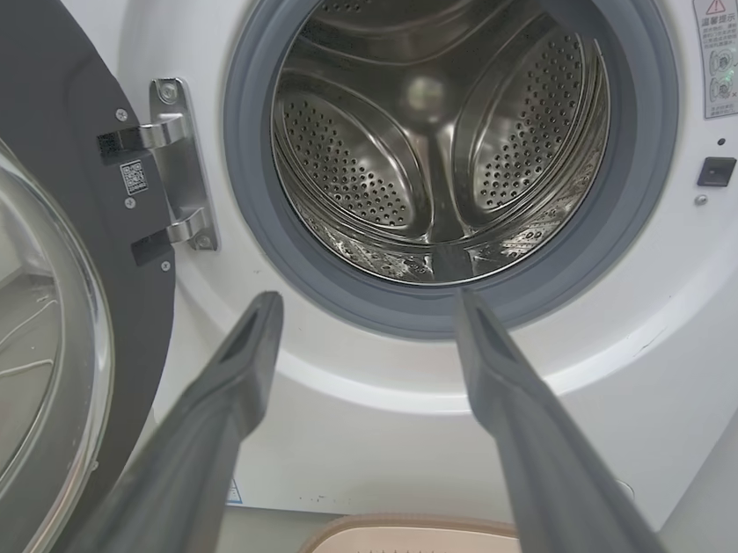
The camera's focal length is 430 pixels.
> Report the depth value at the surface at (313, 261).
39.5cm
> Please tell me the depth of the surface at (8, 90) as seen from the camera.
21.8cm
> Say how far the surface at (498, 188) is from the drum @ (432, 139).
14.3cm
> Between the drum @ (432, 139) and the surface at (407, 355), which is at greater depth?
the drum @ (432, 139)
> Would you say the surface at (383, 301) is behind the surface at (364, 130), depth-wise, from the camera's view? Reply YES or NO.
NO
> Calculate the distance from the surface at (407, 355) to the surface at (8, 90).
35.4cm
